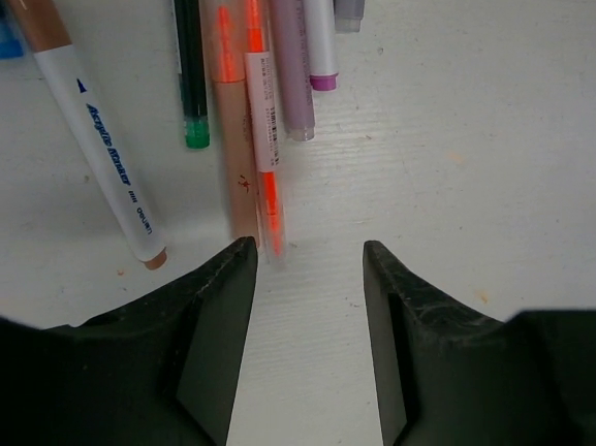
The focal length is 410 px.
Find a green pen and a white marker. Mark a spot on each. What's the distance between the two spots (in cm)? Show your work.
Green pen: pixel (188, 54), depth ≈ 14.6 cm
White marker: pixel (99, 147), depth ≈ 15.2 cm
Offset in the image plane ≈ 4.8 cm
Depth offset = 15.2 − 14.6 = 0.6 cm
Distance = √(offset in the image plane² + depth offset²) = √(4.8² + 0.6²) = 4.8 cm
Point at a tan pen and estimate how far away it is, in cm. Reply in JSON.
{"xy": [233, 137], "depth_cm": 16.3}
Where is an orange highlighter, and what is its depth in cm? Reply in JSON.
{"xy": [263, 147], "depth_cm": 16.8}
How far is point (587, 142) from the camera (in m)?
0.23
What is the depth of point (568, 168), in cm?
23.4
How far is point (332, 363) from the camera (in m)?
0.24
